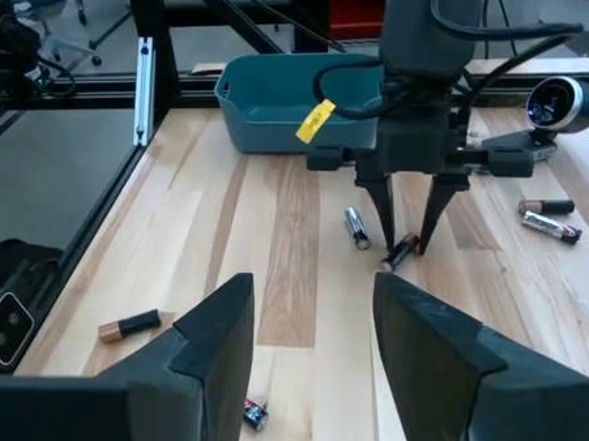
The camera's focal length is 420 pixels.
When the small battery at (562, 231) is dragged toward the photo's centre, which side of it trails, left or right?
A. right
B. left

A

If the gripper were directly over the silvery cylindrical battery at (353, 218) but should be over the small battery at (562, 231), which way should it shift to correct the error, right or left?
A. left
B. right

B

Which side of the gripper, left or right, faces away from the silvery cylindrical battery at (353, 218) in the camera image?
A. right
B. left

B

